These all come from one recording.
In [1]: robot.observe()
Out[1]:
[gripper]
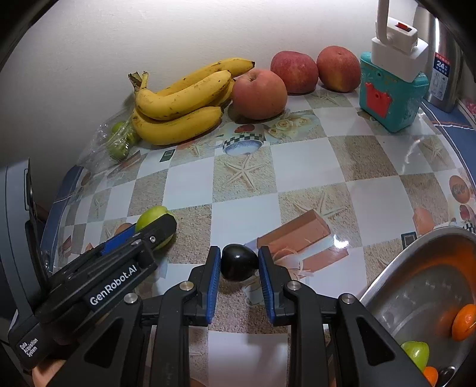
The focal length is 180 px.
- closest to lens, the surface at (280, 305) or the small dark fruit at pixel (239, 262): the surface at (280, 305)
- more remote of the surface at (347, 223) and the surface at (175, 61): the surface at (175, 61)
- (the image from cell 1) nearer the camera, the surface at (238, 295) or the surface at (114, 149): the surface at (238, 295)
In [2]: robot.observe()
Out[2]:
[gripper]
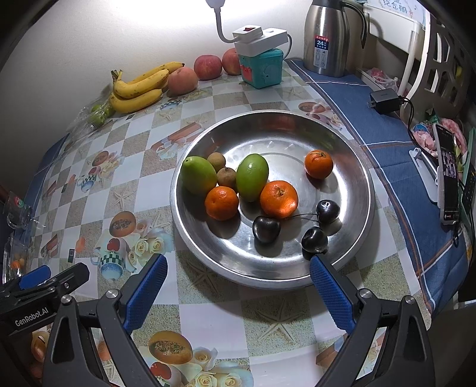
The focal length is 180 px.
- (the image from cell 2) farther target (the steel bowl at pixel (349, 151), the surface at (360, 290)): the steel bowl at pixel (349, 151)
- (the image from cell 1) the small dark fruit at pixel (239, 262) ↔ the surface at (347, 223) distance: 97 mm
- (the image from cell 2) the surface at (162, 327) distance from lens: 155 mm
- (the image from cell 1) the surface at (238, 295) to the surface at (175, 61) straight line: 386 mm
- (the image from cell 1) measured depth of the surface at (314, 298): 64 mm
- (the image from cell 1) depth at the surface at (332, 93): 216 mm
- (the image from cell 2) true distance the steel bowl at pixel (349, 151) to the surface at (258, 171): 127 mm
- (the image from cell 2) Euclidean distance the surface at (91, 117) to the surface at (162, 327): 536 mm
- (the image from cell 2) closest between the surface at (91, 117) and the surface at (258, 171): the surface at (258, 171)
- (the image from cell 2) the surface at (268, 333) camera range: 143 mm
